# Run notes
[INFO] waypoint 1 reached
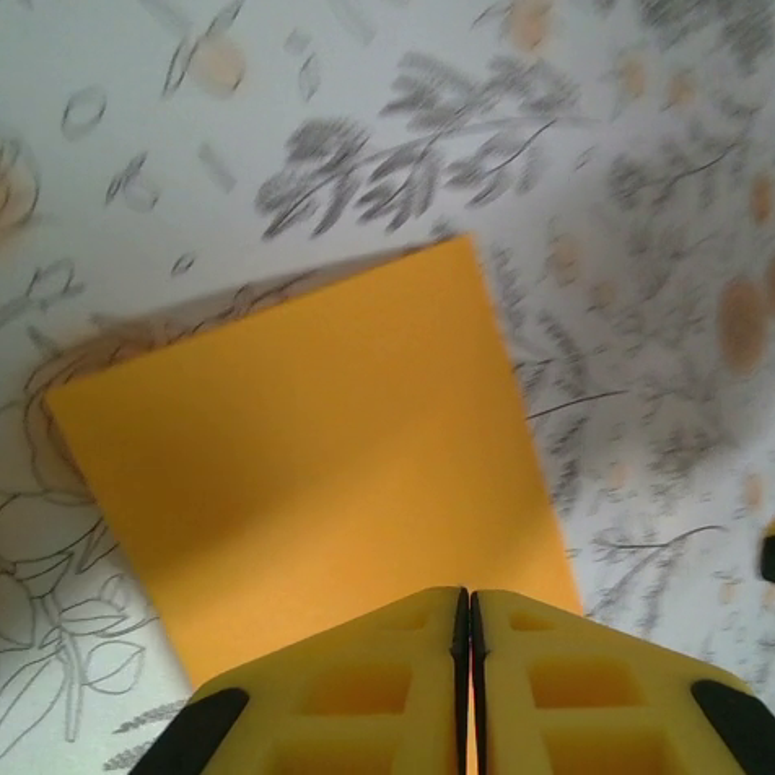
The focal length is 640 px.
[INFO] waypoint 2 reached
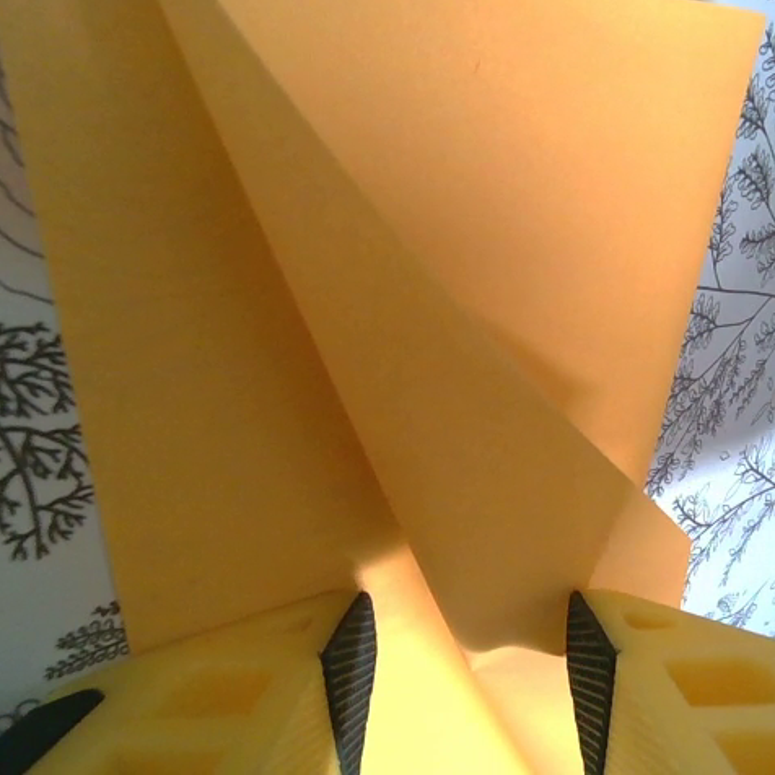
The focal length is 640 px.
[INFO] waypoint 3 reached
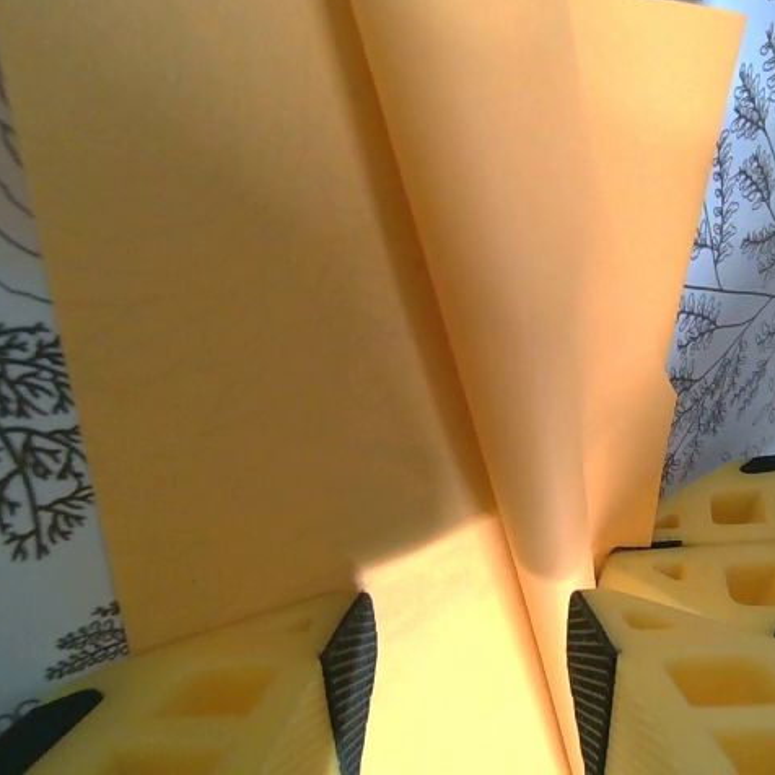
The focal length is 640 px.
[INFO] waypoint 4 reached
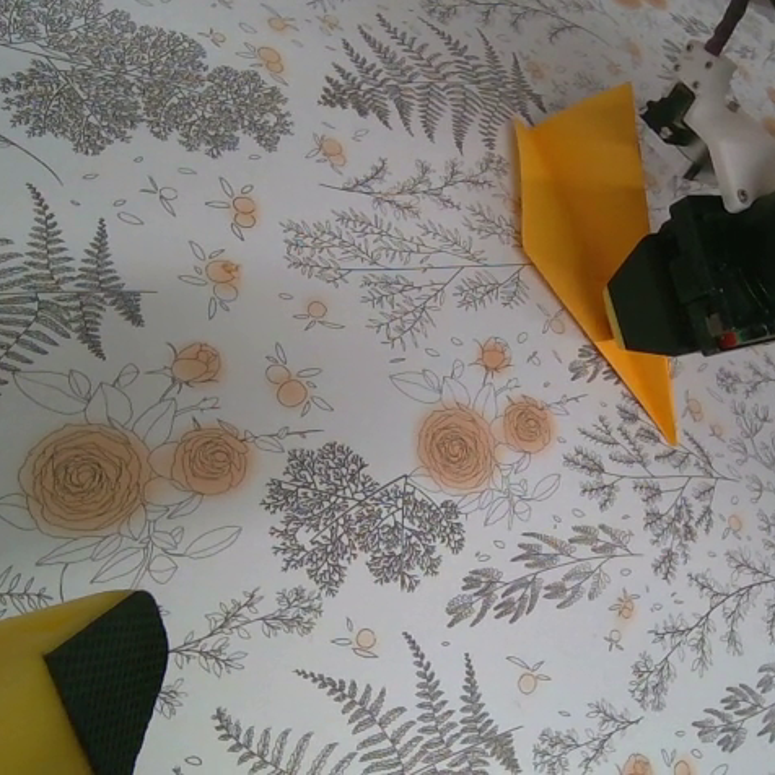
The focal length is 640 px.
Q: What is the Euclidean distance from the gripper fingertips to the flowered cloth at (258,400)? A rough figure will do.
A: 19 centimetres
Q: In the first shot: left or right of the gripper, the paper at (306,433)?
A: left
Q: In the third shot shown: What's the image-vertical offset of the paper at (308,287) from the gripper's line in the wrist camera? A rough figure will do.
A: up 5 centimetres
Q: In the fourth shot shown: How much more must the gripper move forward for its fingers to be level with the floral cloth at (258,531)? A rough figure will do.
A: 12 centimetres
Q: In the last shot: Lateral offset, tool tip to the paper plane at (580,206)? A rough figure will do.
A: right 7 centimetres
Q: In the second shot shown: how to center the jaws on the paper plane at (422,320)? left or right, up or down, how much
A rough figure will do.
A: left 1 centimetre / up 5 centimetres
